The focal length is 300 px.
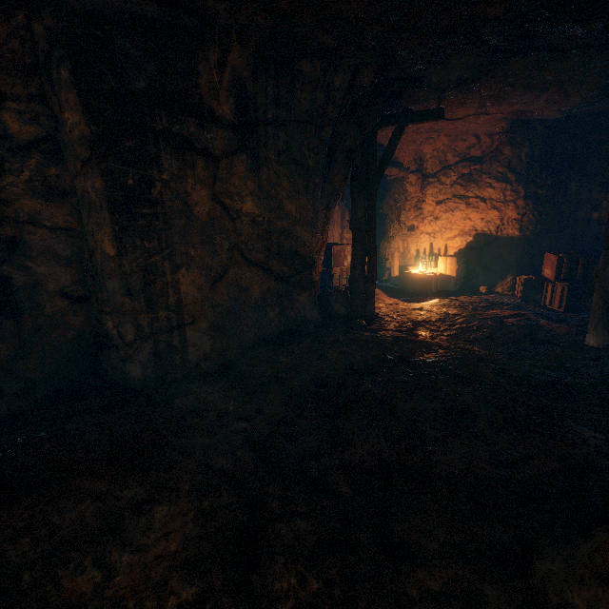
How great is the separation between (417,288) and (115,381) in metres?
8.47

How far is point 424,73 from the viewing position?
5012mm

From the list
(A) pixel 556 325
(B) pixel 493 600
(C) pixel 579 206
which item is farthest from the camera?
(C) pixel 579 206

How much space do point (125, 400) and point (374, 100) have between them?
628 centimetres

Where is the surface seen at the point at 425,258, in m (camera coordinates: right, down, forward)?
(4.40, -1.67, 11.03)

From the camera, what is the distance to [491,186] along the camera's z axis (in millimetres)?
8766

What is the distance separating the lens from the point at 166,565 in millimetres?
1948

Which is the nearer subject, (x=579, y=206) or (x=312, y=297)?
(x=312, y=297)

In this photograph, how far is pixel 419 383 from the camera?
4.09 metres

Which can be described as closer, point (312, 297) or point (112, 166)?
point (112, 166)

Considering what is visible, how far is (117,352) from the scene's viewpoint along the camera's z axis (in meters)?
4.37

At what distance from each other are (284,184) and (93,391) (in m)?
4.47

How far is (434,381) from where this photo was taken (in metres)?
4.08

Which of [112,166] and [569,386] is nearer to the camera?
[112,166]

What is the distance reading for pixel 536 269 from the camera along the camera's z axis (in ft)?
28.2

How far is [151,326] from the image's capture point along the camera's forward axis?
4328mm

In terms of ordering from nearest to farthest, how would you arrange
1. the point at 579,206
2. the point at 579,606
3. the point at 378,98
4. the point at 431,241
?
the point at 579,606
the point at 378,98
the point at 579,206
the point at 431,241

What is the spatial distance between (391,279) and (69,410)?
9897 millimetres

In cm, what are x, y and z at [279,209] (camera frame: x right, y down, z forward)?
(-45, -170, 547)

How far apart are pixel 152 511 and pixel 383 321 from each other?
18.5ft

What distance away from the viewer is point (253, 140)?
4871 millimetres

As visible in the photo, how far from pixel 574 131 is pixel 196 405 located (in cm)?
1050

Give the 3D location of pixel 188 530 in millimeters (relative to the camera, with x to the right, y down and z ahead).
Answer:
(-822, 1608, 2166)
